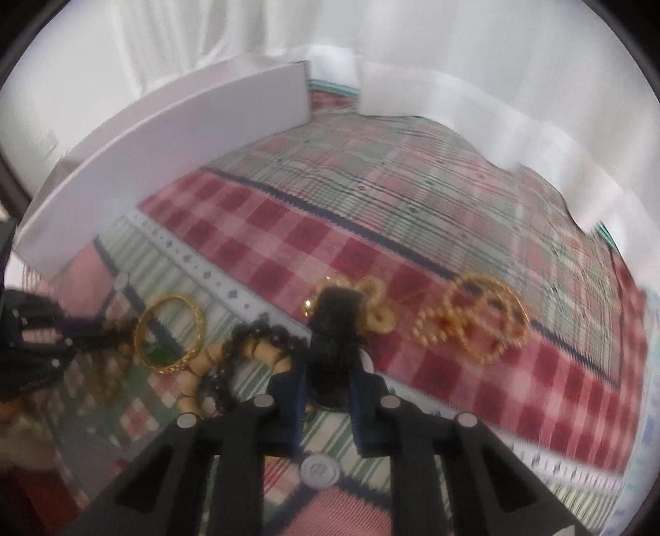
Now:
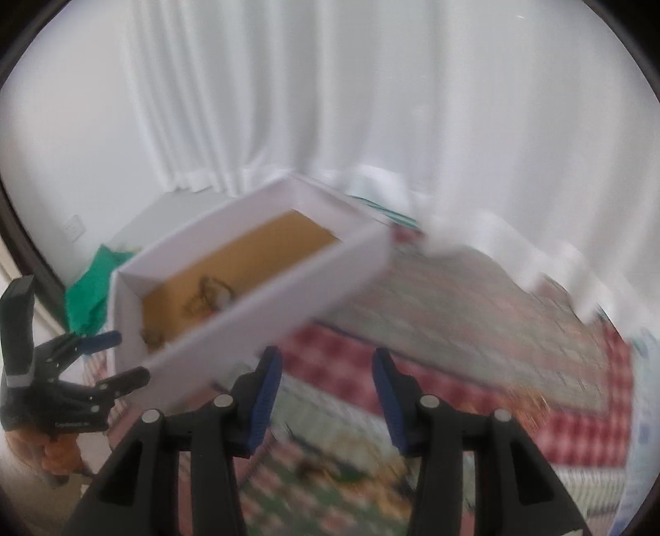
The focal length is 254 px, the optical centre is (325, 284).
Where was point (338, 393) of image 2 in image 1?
[188, 237]
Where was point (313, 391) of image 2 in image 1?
[165, 235]
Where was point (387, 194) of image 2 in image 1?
[336, 69]
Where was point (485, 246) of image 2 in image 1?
[446, 116]
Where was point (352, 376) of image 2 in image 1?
[212, 218]
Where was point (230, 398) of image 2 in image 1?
on the gripper
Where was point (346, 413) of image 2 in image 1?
[186, 261]
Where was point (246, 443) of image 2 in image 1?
on the gripper
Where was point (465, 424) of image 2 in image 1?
on the gripper
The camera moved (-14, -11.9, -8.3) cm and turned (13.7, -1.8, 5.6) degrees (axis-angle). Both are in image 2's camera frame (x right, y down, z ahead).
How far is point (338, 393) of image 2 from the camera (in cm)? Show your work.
Same point in image 1: (188, 237)
Lens distortion: too large to triangulate
Depth ≈ 30.2 cm
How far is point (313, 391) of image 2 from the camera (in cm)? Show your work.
Same point in image 1: (165, 235)
Lens distortion: too large to triangulate
Depth ≈ 30.7 cm
